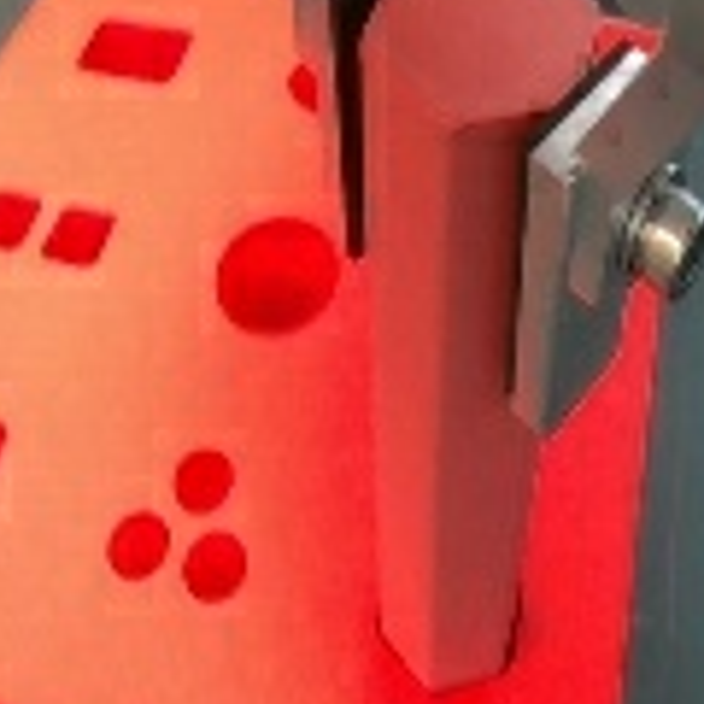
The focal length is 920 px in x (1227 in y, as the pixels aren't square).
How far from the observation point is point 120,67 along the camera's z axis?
346mm

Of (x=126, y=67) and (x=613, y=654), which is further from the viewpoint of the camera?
(x=126, y=67)

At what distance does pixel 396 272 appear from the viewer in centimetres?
14.0

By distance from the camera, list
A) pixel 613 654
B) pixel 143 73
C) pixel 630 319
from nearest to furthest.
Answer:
pixel 613 654
pixel 630 319
pixel 143 73

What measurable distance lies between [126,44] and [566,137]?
25.8cm

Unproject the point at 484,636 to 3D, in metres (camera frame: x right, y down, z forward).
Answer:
(0.028, 0.045, 0.190)

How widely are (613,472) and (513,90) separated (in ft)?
0.423

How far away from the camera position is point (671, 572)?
0.881ft

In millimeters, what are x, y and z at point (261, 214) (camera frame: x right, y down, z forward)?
(-27, -31, 284)

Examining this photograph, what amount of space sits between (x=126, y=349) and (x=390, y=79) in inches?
6.06

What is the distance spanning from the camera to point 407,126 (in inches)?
4.87

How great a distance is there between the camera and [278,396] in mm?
248

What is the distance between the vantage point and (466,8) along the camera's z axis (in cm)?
12.7

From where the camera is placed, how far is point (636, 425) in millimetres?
236

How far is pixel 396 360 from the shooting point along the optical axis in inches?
5.96

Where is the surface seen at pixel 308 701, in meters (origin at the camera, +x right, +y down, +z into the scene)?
(-0.010, 0.059, 0.202)

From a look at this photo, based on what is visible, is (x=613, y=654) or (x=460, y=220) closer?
(x=460, y=220)

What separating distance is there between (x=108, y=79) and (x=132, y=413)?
11.2 cm

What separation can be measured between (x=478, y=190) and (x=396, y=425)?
0.046 m

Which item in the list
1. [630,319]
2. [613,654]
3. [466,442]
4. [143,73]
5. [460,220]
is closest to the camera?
[460,220]

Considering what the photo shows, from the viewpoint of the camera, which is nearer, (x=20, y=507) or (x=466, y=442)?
(x=466, y=442)

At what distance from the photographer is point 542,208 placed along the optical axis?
4.62 inches

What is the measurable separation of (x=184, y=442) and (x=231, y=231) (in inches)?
2.37
